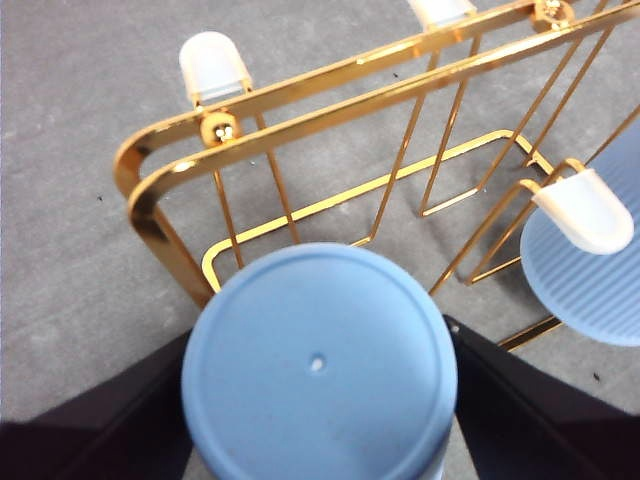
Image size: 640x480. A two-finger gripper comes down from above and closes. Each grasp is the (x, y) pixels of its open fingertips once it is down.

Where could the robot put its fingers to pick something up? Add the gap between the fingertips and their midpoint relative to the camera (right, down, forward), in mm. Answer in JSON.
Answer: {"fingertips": [[514, 88], [564, 115]], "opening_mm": 31, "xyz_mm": [116, -76, 250]}

